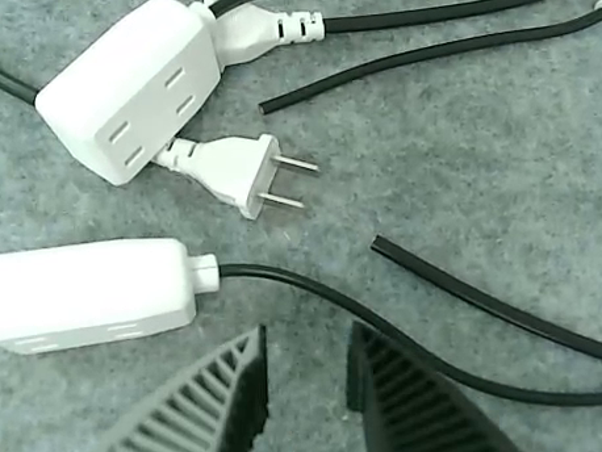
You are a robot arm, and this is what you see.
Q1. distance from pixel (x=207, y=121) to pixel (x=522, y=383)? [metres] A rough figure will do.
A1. About 0.13 metres, straight-line.

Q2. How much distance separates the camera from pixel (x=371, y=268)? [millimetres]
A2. It's 181 millimetres away.

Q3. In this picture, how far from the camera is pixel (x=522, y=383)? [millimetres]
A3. I'd estimate 170 millimetres.

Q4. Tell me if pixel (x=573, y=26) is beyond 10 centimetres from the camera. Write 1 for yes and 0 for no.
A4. 1

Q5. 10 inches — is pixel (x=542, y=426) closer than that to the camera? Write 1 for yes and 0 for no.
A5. 1

